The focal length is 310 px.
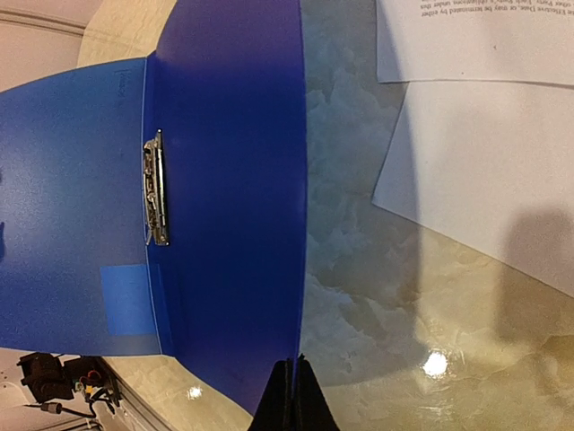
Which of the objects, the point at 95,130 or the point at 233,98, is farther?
the point at 95,130

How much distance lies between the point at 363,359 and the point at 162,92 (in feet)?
0.841

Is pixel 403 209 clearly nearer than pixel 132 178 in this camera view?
Yes

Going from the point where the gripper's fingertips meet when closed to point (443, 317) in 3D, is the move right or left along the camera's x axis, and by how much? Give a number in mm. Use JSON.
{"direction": "right", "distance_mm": 69}

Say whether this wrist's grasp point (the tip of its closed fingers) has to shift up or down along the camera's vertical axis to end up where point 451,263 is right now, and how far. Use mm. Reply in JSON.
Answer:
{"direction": "up", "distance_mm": 31}

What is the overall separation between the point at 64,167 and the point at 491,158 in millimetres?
331

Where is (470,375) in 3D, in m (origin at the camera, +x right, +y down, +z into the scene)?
(0.084, 0.074, 0.111)

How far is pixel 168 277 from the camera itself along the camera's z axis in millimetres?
249

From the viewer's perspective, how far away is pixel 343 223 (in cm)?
15.1

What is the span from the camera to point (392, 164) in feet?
0.440

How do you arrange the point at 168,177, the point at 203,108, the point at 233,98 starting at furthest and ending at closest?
1. the point at 168,177
2. the point at 203,108
3. the point at 233,98

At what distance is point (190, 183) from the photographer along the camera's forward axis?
0.684ft

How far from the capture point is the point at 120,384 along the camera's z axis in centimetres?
39.2

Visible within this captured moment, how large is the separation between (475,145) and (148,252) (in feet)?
0.870

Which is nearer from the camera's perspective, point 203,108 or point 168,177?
point 203,108

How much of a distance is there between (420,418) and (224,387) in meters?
0.142

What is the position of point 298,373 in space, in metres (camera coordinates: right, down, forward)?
(0.003, 0.046, 0.080)

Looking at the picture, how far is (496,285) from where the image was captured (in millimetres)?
106

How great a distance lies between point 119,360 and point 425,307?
0.438 metres

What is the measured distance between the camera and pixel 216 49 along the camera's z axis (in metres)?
0.177

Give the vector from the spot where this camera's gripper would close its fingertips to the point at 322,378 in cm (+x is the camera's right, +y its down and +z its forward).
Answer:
(1.9, 4.3, 6.8)

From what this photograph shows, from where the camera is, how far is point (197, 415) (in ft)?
0.814

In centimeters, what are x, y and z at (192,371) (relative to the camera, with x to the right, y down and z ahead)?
(-8.6, 14.0, 24.0)

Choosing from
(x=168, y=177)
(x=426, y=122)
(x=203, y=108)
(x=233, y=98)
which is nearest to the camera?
(x=426, y=122)

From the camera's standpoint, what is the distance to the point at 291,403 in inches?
2.82

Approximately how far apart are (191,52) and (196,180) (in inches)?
3.95

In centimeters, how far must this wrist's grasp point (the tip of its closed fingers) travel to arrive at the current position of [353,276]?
6.7
